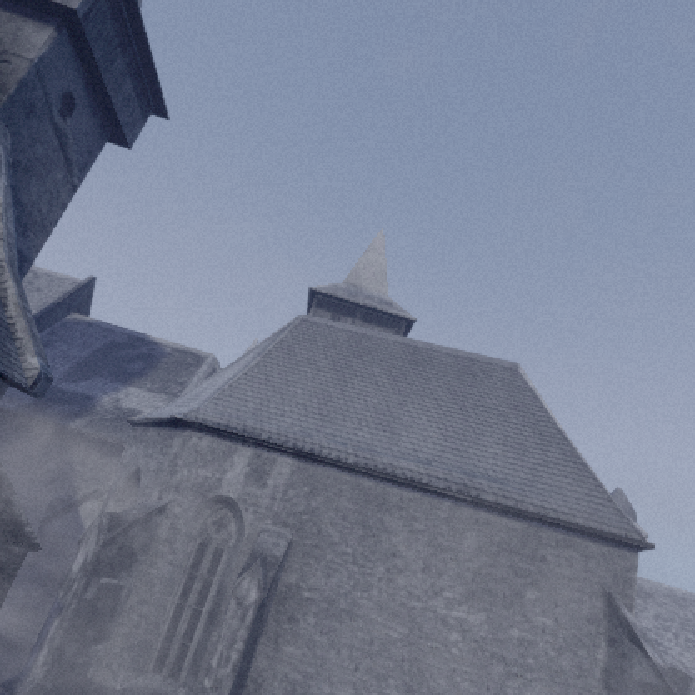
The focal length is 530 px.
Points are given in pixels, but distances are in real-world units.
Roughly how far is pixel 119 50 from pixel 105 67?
2.02ft

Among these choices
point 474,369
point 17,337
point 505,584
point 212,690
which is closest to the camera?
point 17,337

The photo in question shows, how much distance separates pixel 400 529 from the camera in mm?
10928

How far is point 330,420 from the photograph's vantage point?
1268cm

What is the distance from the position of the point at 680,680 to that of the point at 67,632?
10.8 meters

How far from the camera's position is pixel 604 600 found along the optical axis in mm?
10036

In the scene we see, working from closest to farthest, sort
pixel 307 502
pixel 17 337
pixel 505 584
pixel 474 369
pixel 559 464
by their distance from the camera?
pixel 17 337
pixel 505 584
pixel 307 502
pixel 559 464
pixel 474 369

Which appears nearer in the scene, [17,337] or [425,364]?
[17,337]

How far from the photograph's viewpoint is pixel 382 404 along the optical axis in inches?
528

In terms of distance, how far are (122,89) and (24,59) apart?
262 centimetres

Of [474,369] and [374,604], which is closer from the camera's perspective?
[374,604]

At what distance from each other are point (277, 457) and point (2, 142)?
7.88 metres

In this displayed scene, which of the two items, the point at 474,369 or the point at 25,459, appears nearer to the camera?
the point at 474,369

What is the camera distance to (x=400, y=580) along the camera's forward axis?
415 inches

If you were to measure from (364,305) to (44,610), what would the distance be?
46.4 feet

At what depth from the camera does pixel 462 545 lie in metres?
10.7

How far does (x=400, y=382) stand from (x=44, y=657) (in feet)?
30.7

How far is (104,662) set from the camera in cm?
1045

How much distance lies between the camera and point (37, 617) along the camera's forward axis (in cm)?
1226

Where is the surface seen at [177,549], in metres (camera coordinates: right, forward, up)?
(-3.49, 11.24, -4.21)

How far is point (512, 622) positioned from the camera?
10.1 meters

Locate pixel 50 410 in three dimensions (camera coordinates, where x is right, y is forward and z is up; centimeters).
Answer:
(-908, 1691, -198)

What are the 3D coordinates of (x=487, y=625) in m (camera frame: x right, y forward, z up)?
(2.72, 10.07, -5.37)
